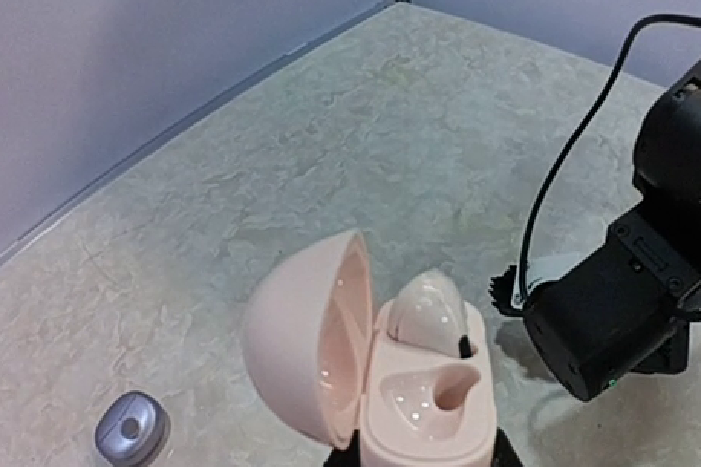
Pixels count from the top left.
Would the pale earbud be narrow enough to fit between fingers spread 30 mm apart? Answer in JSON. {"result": true}
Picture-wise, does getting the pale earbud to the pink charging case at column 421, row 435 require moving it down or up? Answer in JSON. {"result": "down"}
